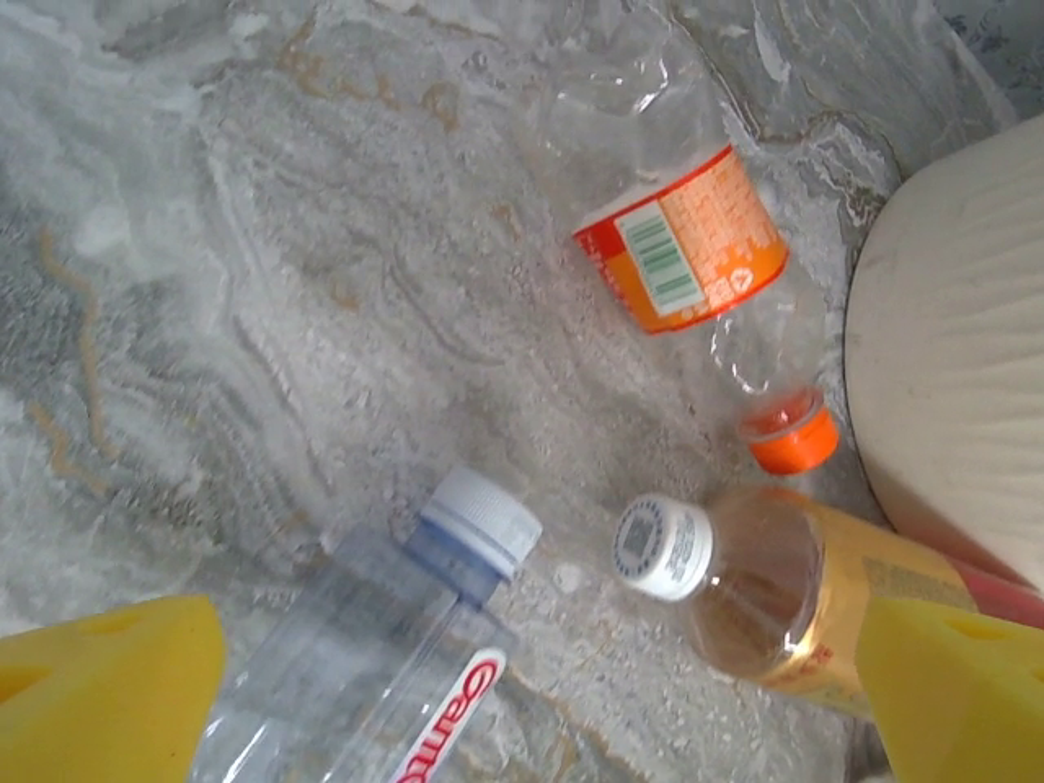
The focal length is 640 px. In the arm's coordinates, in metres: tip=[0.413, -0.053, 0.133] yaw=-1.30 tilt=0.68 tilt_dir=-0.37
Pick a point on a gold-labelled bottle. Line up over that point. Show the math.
Gold-labelled bottle: pixel (770, 571)
Where the gripper would land: (407, 554)
Offset right in the image ≈ 0.113 m
Offset up in the image ≈ -0.013 m
Image right, in the arm's axes = (cos(yaw), sin(yaw)) = (cos(-1.30), sin(-1.30)) = (0.267, -0.964)
Image up, in the arm's axes = (-sin(yaw), cos(yaw)) = (0.964, 0.267)
Move = offset right × image right + offset up × image up = 0.113 × (0.267, -0.964) + (-0.013) × (0.964, 0.267) = (0.018, -0.112) m
Target = tip + move = (0.413, -0.053) + (0.018, -0.112) = (0.431, -0.165) m
Length of the move = √(0.018² + (-0.112)²) = 0.113 m
Lined up to begin with (within 0.02 m)? 0.113 ≥ 0.02, so no
